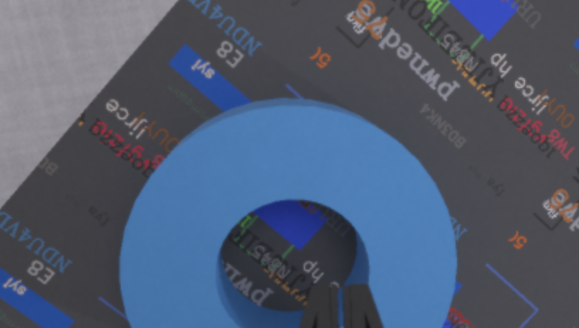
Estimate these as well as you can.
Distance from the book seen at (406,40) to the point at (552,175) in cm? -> About 4.8 centimetres.
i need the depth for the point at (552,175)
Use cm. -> Maybe 15.8 centimetres.
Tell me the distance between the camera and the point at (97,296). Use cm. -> I'd say 15.9 centimetres.
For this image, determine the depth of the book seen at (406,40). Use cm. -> Somewhere near 15.1 centimetres.
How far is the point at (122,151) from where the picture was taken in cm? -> Estimated at 15.3 centimetres.
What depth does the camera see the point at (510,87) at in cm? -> I'd say 15.4 centimetres.
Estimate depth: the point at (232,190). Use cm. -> 13.6 centimetres, roughly.
